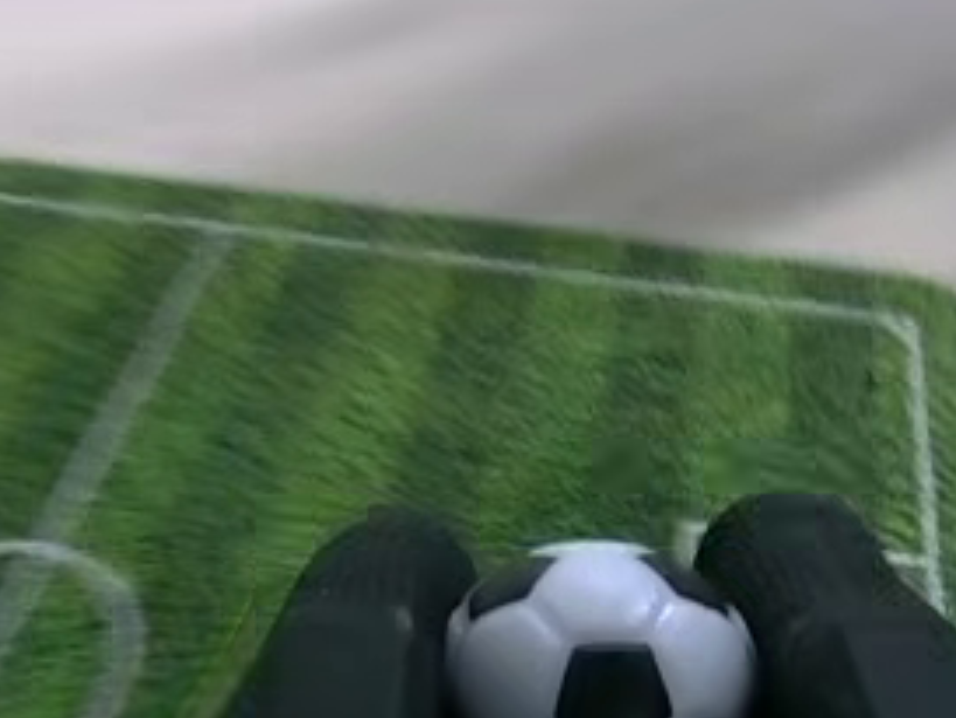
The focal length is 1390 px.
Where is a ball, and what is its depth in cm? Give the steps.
Location: (600, 667)
Edges: (463, 716), (740, 716)
Apparent size = 740 - 463 = 277 px
True size ~ 1.6 cm
Depth = focal length * true size / apparent size = 1390 * 1.6 / 277 = 8.0 cm
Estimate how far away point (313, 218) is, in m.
0.23
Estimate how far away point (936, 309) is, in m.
0.20
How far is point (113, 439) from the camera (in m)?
0.18
